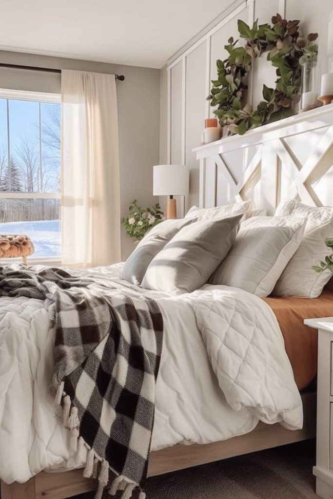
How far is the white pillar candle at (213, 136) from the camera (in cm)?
358.8
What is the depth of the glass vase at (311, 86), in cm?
257.4
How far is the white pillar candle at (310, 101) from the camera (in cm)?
253.5
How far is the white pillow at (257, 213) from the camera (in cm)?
275.8
